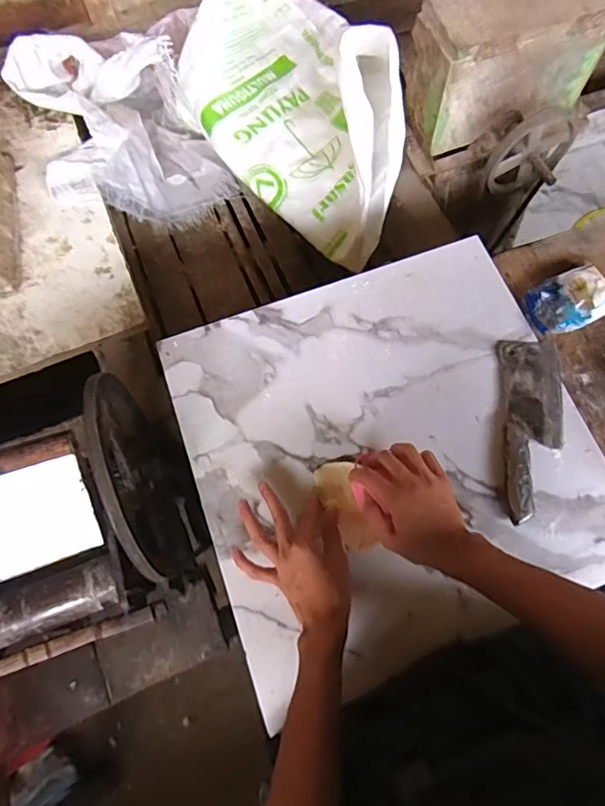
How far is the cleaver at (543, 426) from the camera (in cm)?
66.3
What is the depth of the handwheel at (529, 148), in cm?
101.0
